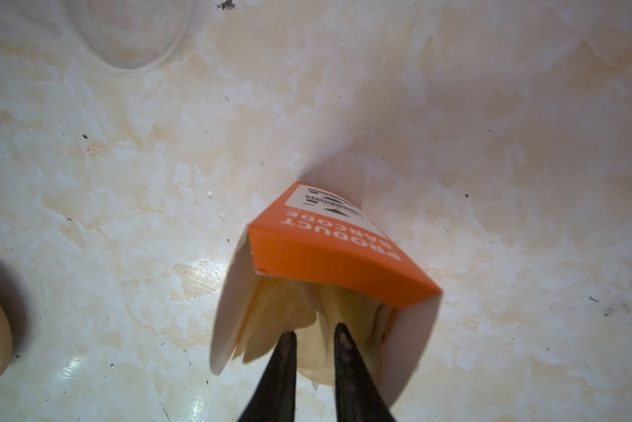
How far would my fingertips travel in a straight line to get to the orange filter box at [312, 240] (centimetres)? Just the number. 5.2
